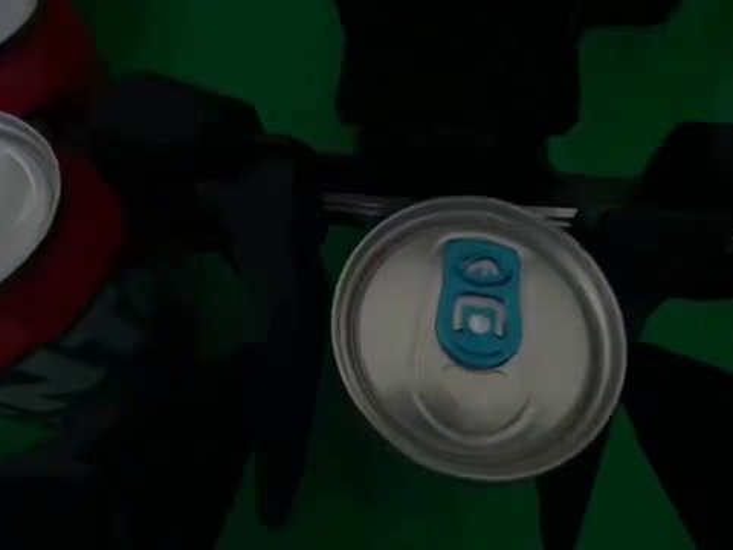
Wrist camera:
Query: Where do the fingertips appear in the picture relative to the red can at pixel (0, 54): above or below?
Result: Below
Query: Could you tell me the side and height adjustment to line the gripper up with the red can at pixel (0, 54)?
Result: Left: 10.9 cm, up: 6.7 cm
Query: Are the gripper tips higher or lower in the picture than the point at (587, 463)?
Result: Higher
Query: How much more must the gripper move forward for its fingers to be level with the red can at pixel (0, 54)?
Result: Approximately 3.8 cm
